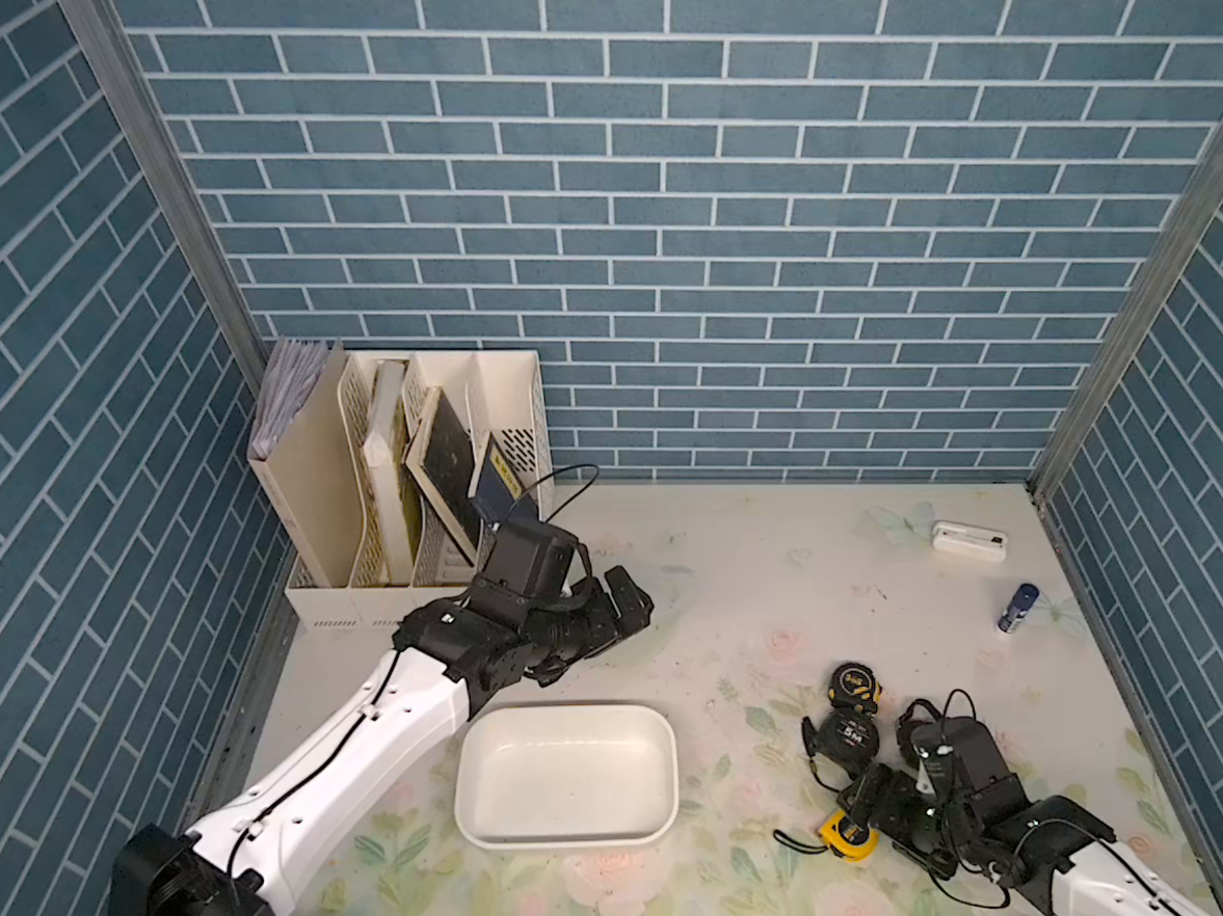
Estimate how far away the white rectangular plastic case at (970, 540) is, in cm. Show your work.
Opposite edges: (932, 531), (1008, 549)
Actual size ≈ 11.6 cm
Apparent size = √((1008 - 932)² + (549 - 531)²) = 78 px
Focal length ≈ 760 px
Depth = focal length · actual size / apparent size = 760 · 11.6 / 78 = 113.0 cm
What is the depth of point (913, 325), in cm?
104.6
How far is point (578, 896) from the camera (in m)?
0.838
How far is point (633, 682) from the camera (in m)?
1.007
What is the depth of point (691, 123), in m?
0.851
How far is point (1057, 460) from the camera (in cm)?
121.6
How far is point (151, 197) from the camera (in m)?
0.874
